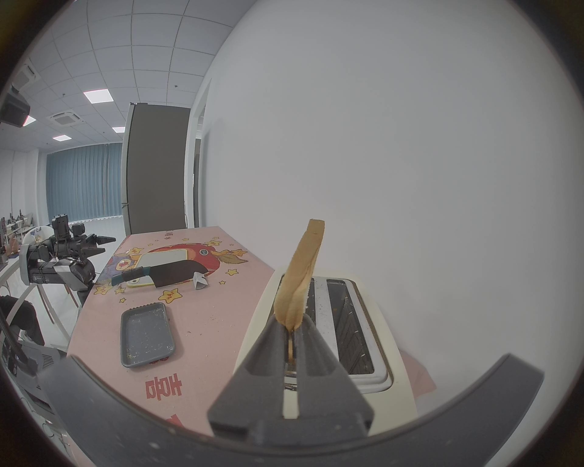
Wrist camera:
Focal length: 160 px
Question: How far does the camera sit from the surface at (x=199, y=240)? No need to be exact. Say it as you would aloud.
Answer: seven hundred forty-two millimetres

Question: Range to the surface at (x=289, y=102)? No need to be exact. Say it as you would aloud.
Answer: four hundred three millimetres

Question: Could you work out the distance between the surface at (x=226, y=284) and the surface at (x=199, y=240)? No need to be exact. Say it as you would aloud.
Answer: four hundred thirty-nine millimetres

Question: Please verify whether the lens is less than 200 millimetres from the surface at (x=226, y=284). True or false?
Answer: false

Question: distance the surface at (x=388, y=298) and the surface at (x=322, y=102)
No need to be exact. Say it as you would aloud.
Answer: four hundred sixty-two millimetres

Question: Quick one: the surface at (x=382, y=185) or the surface at (x=322, y=102), which is farther out from the camera?
Answer: the surface at (x=322, y=102)

